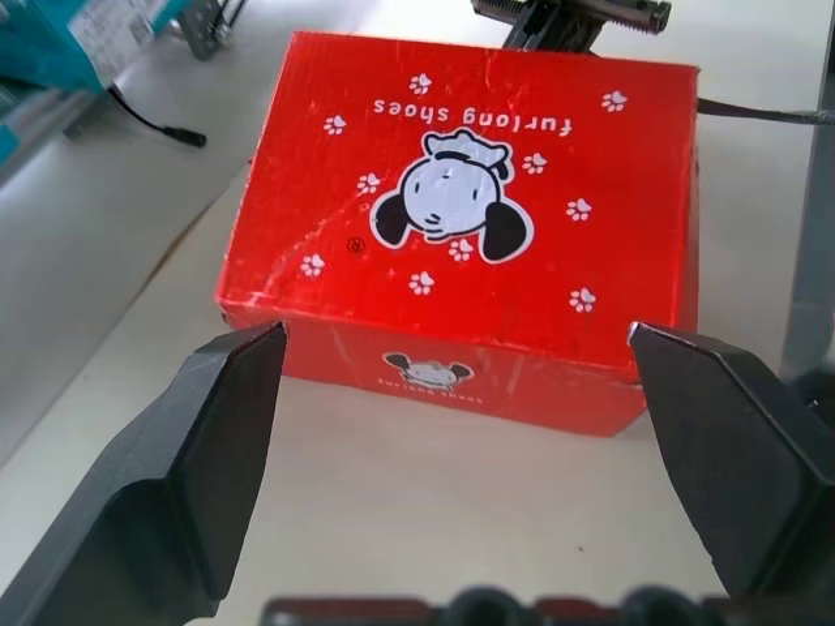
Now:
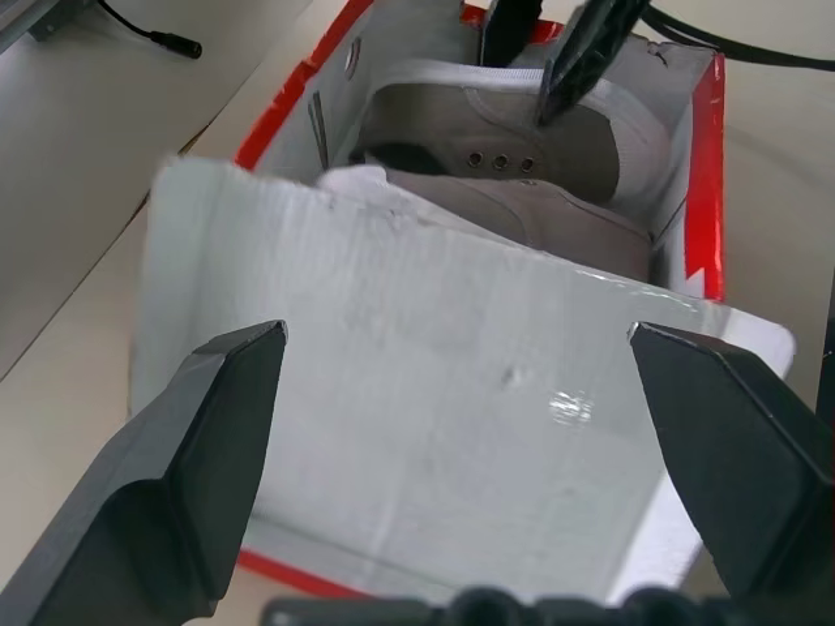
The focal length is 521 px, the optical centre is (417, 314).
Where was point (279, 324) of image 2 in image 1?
on the gripper
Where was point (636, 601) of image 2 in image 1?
on the gripper
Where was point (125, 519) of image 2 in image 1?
on the gripper
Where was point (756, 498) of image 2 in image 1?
on the gripper
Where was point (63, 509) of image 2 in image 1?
on the gripper
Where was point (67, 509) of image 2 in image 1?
on the gripper
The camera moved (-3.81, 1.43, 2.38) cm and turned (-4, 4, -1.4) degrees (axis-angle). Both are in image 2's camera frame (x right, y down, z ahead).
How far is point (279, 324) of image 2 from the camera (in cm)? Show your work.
In image 1: it moves with the camera, so can't triangulate
Depth ≈ 10.1 cm
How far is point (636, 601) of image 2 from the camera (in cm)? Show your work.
In image 1: it moves with the camera, so can't triangulate
Depth ≈ 5.7 cm
